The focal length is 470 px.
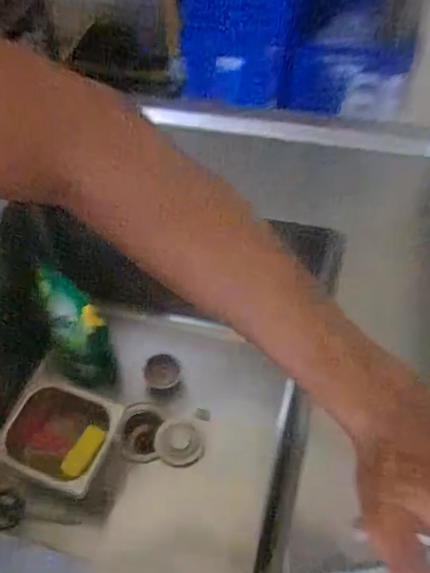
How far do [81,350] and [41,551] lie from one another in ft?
1.08

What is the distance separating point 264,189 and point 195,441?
45.4cm

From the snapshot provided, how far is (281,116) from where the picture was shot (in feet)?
2.68

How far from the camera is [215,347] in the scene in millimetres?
857

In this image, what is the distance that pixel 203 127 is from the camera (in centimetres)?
82.0

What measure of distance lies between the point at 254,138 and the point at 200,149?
0.09 meters

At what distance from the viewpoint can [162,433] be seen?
77.6cm

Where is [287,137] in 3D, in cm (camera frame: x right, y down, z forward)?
(10.7, -22.9, 82.5)

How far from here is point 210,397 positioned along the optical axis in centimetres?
88.6

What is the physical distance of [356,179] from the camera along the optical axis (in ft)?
2.75

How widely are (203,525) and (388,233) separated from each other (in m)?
0.64

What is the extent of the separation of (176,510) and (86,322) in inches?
17.55

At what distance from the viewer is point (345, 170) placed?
0.83m

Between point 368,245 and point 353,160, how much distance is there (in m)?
0.14

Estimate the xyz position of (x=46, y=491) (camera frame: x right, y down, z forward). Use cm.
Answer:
(-28.4, 34.2, 70.3)

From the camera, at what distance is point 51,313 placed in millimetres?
770

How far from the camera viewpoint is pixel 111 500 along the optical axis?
2.352 feet

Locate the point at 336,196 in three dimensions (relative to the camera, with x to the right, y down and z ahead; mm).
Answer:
(197, -142, 859)
